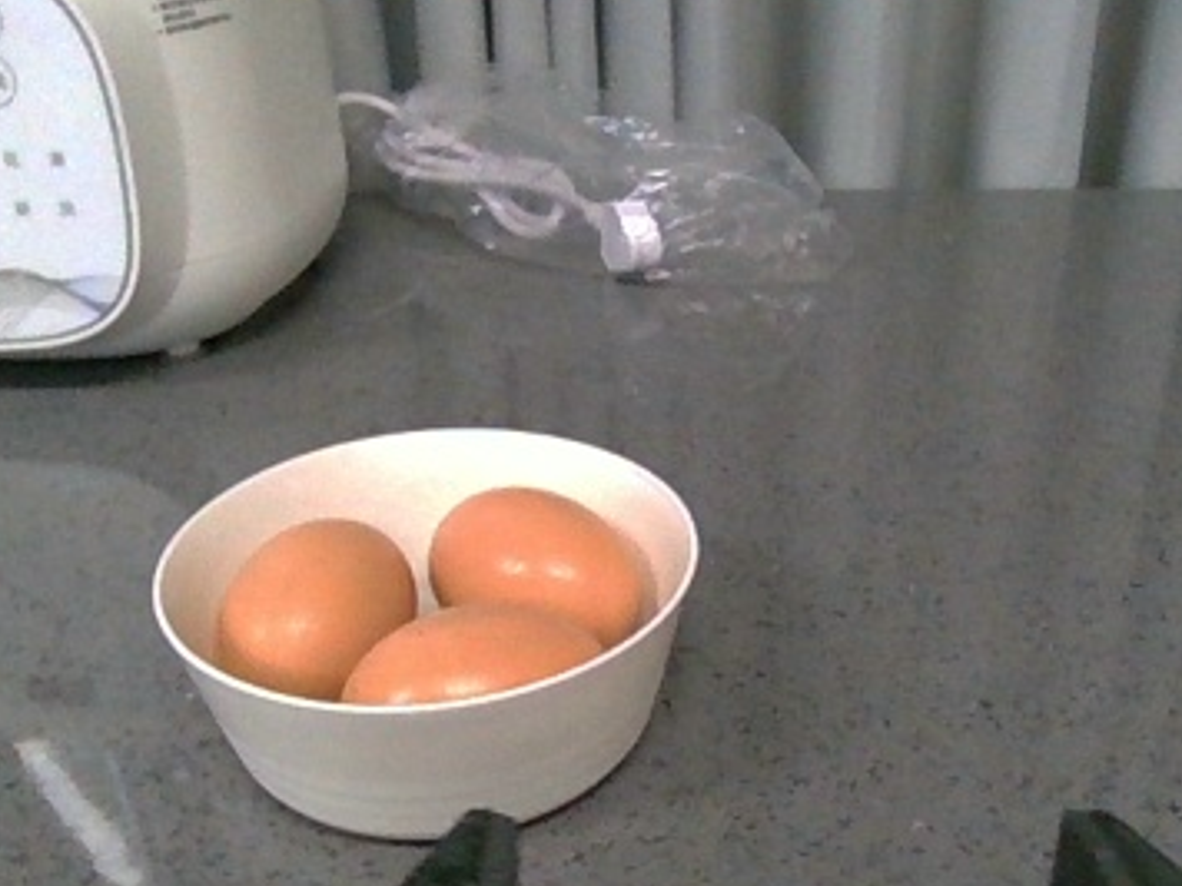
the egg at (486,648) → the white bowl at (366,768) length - 33 mm
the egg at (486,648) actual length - 49 mm
